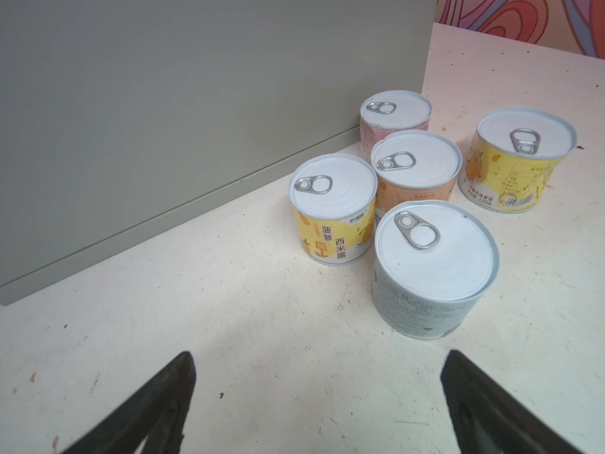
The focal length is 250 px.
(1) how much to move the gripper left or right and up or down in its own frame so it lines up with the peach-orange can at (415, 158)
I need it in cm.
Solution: You'd move 8.7cm to the right and 3.6cm up.
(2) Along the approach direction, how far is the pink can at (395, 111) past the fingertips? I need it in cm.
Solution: Something like 23.3cm.
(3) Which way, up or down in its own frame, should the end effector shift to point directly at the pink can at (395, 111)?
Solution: You'd move up.
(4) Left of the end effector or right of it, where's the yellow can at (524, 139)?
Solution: The yellow can at (524, 139)? right.
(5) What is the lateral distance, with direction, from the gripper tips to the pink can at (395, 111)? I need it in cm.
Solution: Looks like 8.7cm to the right.
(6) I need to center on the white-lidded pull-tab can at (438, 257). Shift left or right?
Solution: Confirmed: right.
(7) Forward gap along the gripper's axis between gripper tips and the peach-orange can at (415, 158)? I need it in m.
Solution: About 0.159m.
